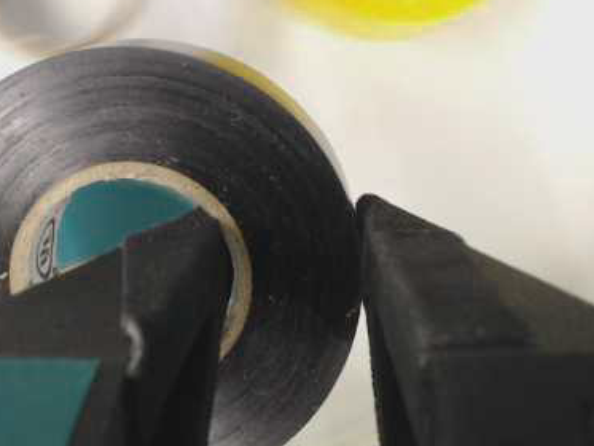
### how far away is pixel 188,438 from the camera in this shot
A. 4 centimetres B. 13 centimetres C. 7 centimetres
B.

### how far away is pixel 488,346 from the camera in this shot
A. 9 centimetres B. 20 centimetres C. 4 centimetres D. 2 centimetres
A.

### how far away is pixel 206,230 from the camera in this shot
A. 13 centimetres B. 8 centimetres
A.

### how far away is pixel 277,300 from the camera in this shot
A. 4 centimetres B. 15 centimetres C. 7 centimetres D. 29 centimetres
B.

### how far away is pixel 454,196 from the camera in this shot
A. 113 centimetres B. 53 centimetres C. 25 centimetres
C.

### how far away is pixel 195,371 from the camera in this shot
A. 13 centimetres B. 21 centimetres C. 36 centimetres D. 8 centimetres
A.

### What's the distance from my viewpoint to pixel 427,43?
A. 25 centimetres B. 15 centimetres C. 41 centimetres D. 9 centimetres
A.

